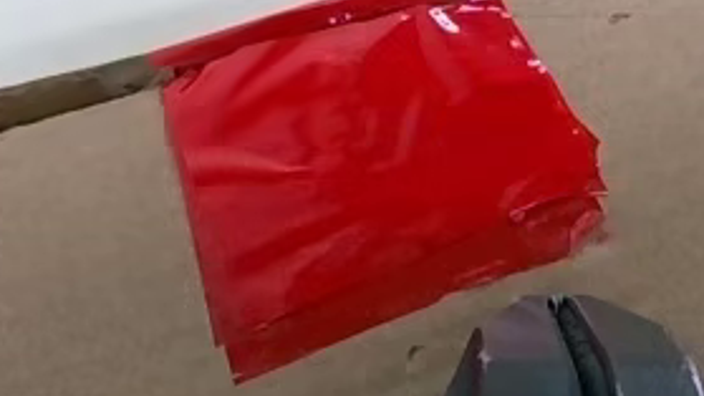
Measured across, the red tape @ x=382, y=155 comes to 5 centimeters.
